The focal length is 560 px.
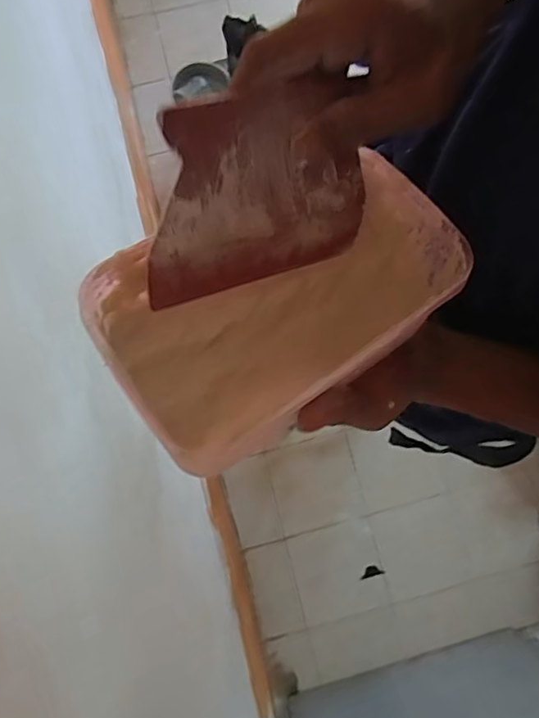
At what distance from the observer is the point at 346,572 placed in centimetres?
191.6

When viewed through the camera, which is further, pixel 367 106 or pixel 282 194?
pixel 282 194

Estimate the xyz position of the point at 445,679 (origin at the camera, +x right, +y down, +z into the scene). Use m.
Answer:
(0.508, 0.918, 1.691)

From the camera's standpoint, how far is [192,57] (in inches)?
81.01

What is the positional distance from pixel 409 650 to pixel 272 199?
6.338ft

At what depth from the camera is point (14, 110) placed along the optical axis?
146.3 cm

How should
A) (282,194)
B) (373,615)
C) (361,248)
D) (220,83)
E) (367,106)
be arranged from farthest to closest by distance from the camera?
1. (373,615)
2. (220,83)
3. (361,248)
4. (282,194)
5. (367,106)

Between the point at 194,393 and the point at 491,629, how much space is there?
192.4 cm

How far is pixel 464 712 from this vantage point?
153.7cm

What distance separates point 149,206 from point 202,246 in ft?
5.903

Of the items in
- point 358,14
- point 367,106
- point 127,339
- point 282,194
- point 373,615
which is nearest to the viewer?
point 358,14

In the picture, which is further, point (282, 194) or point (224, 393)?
point (224, 393)

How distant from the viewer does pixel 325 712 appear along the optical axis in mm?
1678

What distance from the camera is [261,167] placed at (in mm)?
245

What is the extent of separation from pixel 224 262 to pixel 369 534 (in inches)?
72.27

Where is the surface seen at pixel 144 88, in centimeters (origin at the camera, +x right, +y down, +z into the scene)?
(-46.6, -101.1, 200.3)

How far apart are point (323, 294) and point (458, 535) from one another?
1.851 m

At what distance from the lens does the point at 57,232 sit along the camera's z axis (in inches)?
71.16

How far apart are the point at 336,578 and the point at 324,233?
180.4cm

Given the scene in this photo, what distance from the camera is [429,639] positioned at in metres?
1.856

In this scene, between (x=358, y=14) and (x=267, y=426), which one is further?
(x=267, y=426)

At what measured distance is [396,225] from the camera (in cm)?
31.9

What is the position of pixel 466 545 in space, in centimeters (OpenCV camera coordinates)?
(67.0, 62.8, 195.0)
